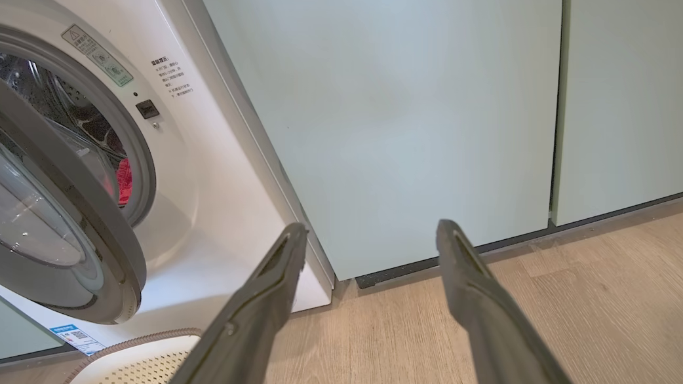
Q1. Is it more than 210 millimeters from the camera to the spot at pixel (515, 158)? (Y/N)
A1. Y

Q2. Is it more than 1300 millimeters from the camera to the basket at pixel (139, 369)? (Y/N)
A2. N

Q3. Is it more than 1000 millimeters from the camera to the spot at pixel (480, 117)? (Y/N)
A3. N

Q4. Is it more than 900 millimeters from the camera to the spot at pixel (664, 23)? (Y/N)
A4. N

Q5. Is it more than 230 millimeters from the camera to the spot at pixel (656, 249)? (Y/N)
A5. Y

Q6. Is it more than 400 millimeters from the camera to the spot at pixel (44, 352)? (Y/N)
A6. Y

